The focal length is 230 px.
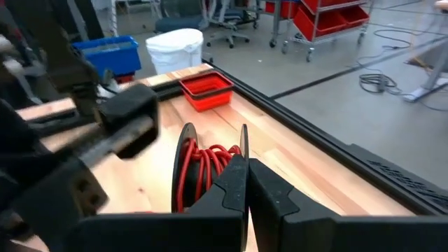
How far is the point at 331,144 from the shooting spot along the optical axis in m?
0.42

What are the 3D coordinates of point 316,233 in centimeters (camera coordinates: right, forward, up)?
(1.7, 4.1, -2.0)

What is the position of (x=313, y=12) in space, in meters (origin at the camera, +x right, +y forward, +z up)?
(1.045, 2.667, 1.355)

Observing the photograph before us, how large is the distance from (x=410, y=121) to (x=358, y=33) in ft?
8.02

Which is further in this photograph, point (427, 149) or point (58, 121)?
point (427, 149)

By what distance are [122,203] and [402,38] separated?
4.36m

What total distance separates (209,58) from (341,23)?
5.806 feet

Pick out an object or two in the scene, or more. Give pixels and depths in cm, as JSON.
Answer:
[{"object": "small spool", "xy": [206, 168], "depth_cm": 11.7}]

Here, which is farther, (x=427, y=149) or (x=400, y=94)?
(x=400, y=94)

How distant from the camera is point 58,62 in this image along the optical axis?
0.45 meters

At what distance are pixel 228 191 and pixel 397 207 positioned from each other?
0.38 metres

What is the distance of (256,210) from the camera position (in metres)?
0.08

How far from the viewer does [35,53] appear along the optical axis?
42.5 cm

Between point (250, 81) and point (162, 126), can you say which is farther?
point (250, 81)

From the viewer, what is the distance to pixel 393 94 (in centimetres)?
214.7

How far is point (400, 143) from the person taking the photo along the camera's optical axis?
160.6cm

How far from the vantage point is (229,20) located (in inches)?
134.75

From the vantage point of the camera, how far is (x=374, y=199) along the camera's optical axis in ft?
1.13
